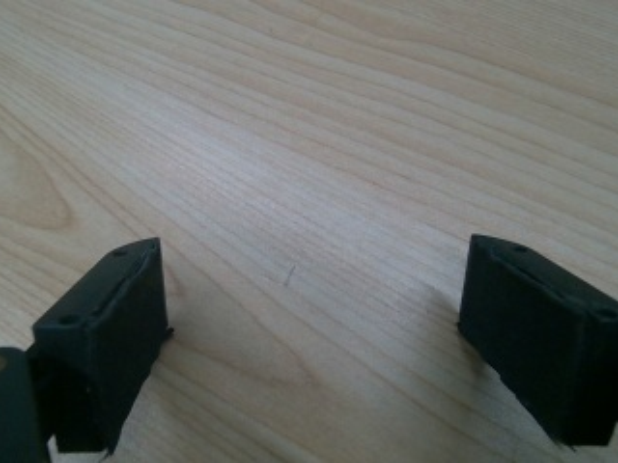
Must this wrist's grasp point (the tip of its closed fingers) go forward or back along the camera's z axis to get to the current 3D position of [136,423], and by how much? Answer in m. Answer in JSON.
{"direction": "back", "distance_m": 0.019}

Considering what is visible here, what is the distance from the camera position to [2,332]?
0.10 meters

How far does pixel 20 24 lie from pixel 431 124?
0.16 metres

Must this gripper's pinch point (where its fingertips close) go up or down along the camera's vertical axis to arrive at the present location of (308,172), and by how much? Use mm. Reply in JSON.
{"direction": "up", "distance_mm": 25}

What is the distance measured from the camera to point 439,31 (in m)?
0.17

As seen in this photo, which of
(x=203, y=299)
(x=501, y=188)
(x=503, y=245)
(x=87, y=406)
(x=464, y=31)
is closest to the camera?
(x=87, y=406)

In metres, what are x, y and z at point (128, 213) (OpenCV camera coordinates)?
(-0.053, -0.005, 0.119)

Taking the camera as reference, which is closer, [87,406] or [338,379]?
[87,406]

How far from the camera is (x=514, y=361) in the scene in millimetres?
77

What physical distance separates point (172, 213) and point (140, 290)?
0.05 meters

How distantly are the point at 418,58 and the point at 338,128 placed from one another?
0.149 ft

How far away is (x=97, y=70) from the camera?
14.6 centimetres

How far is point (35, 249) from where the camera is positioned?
111 millimetres

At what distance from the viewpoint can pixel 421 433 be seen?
0.10 meters

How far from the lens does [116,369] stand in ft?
0.21

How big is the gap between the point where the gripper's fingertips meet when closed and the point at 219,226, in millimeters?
29

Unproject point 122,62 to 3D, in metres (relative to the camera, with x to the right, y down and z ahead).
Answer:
(-0.068, -0.062, 0.149)

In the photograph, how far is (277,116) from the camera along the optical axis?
5.56 inches

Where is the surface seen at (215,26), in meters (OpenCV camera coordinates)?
(-0.037, -0.080, 0.161)

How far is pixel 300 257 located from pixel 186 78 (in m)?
0.08

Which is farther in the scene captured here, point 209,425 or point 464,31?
point 464,31

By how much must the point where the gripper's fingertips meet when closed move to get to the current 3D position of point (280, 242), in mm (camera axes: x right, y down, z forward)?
(-9, -3, 6)

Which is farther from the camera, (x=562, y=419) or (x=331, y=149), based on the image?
(x=331, y=149)

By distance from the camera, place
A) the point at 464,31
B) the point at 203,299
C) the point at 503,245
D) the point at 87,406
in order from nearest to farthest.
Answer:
the point at 87,406
the point at 503,245
the point at 203,299
the point at 464,31

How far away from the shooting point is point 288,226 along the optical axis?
4.79 inches

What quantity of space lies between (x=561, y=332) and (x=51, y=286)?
0.373 feet

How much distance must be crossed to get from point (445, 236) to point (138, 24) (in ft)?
0.46
